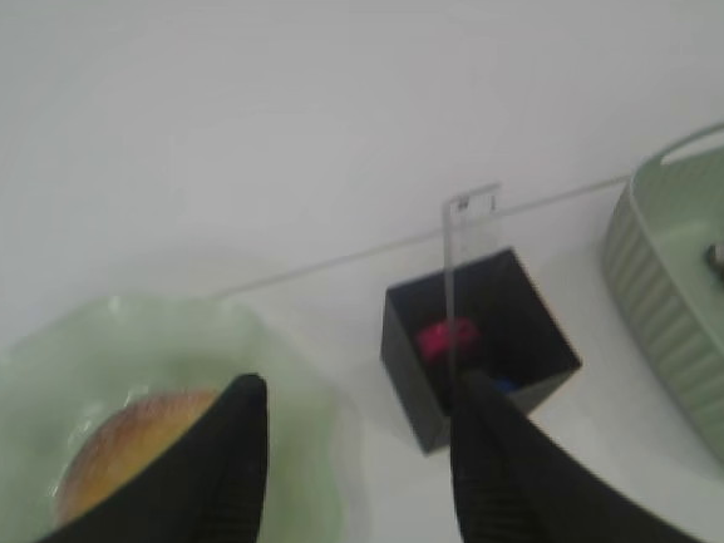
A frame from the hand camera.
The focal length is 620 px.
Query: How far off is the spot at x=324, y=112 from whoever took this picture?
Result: 49.3 cm
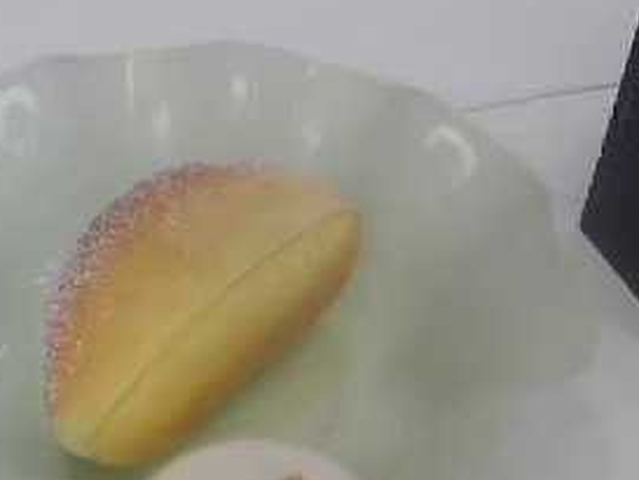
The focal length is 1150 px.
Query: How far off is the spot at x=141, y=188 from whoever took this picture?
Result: 32.4 cm
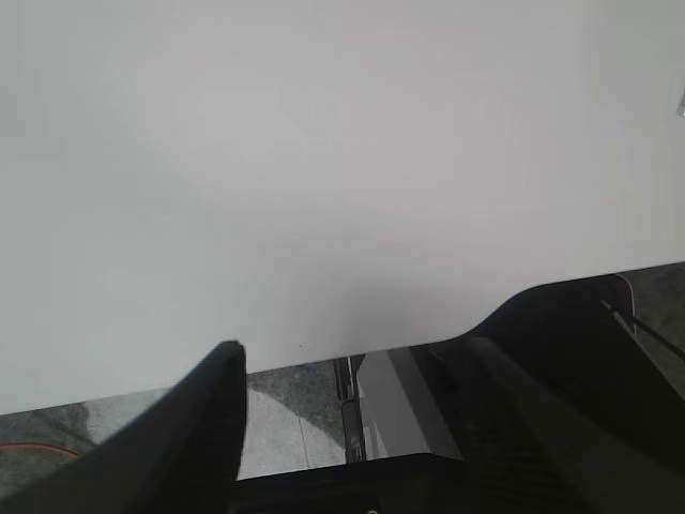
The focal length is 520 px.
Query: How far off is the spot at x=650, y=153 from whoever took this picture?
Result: 31.6 cm
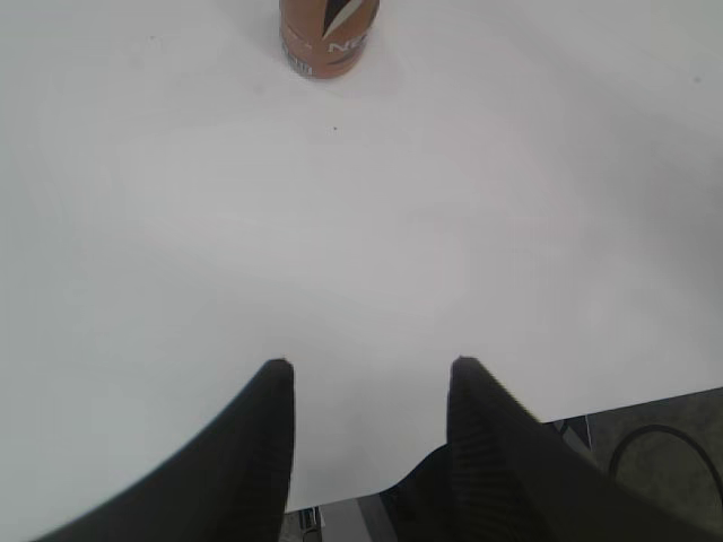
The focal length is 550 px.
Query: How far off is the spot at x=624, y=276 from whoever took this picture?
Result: 41.3 cm
